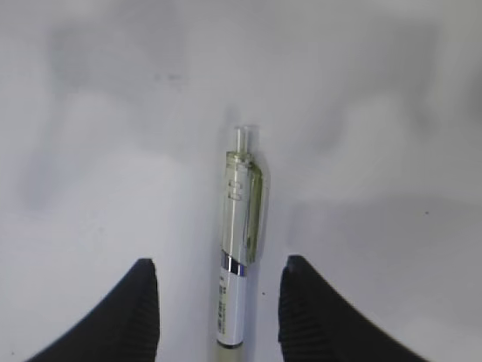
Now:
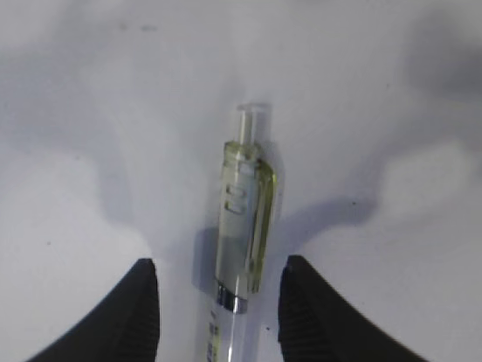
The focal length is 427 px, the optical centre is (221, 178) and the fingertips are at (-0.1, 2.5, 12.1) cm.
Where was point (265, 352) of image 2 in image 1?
[262, 313]
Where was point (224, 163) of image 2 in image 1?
[227, 166]
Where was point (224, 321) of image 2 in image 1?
[230, 282]
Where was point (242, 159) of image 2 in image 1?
[239, 162]
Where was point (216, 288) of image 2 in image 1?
[224, 257]
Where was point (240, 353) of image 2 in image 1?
[243, 308]
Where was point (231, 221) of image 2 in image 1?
[233, 206]
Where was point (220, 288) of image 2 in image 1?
[226, 257]
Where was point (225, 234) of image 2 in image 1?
[229, 216]
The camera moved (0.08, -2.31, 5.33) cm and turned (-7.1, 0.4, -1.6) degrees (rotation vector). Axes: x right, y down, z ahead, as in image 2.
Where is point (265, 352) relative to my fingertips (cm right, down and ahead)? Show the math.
In image 1: (262, 313)
Lens distortion: small
Corrected for the turn = (262, 313) rotated by (7.1, -0.4, 1.6) degrees = (255, 258)
Shift in y = 258 − 352 = -94 px
Pixels from centre = 258 − 178 = 80 px
Depth = (focal length × move down − pixels from centre × move ahead) / shift = (427 × (-2.31) − 80 × 5.33) / (-94) = (-986.37 − 426.4) / (-94) = -1412.77 / (-94) = 15.0 cm
Right of the camera = (x − centre x) × depth / focal length = (265 − 221) × 15.0 / 427 = 1.5 cm
Down from the camera = (y − centre y) × depth / focal length = (352 − 178) × 15.0 / 427 = 6.1 cm
Offset = (right, down, depth) − fingertips = (1.5, 6.1, 15.0) − (-0.1, 2.5, 12.1) = (1.6, 3.6, 2.9) cm
Would the fingertips close on that exact spot? no
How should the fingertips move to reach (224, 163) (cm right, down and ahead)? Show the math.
In image 1: (227, 166)
Lens distortion: small
Corrected for the turn = (227, 166) rotated by (7.1, -0.4, 1.6) degrees = (225, 113)
Shift in y = 113 − 163 = -50 px
Pixels from centre = 113 − 178 = -65 px
Depth = (focal length × move down − pixels from centre × move ahead) / shift = (427 × (-2.31) − (-65) × 5.33) / (-50) = (-986.37 − (-346.45)) / (-50) = -639.92 / (-50) = 12.8 cm
Right of the camera = (x − centre x) × depth / focal length = (224 − 221) × 12.8 / 427 = 0.1 cm
Down from the camera = (y − centre y) × depth / focal length = (163 − 178) × 12.8 / 427 = -0.4 cm
Offset = (right, down, depth) − fingertips = (0.1, -0.4, 12.8) − (-0.1, 2.5, 12.1) = (0.2, -2.9, 0.7) cm
Would the fingertips close on that exact spot? no
